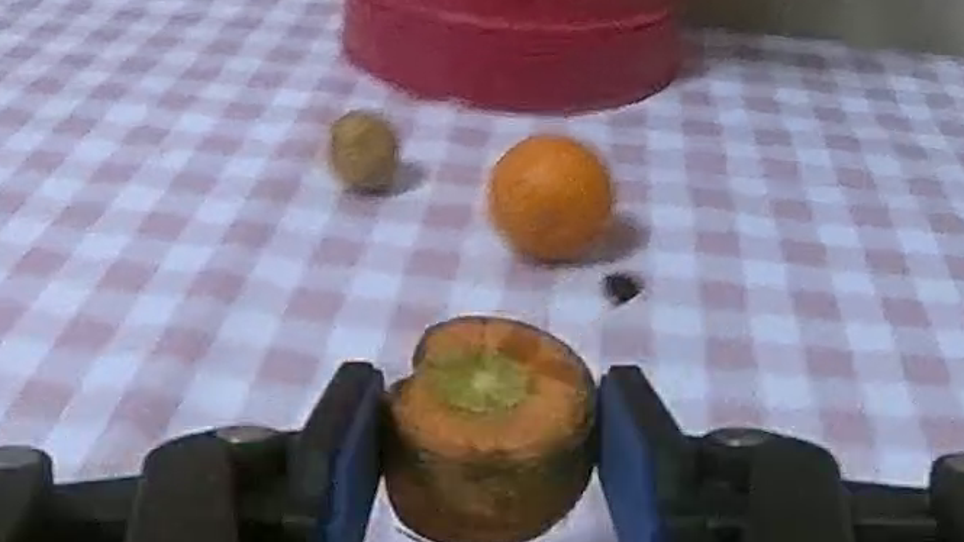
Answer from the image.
Can the hand, opened 0.06 m, get around the orange fruit at [554, 187]?
(A) Yes
(B) No

A

Could you work out the distance between the orange fruit at [554, 187] and the small brown round fruit at [489, 416]?
(A) 0.321 m
(B) 0.187 m

B

Find the distance between the orange fruit at [554, 187] and the camera.
(A) 0.318 m
(B) 0.213 m

A

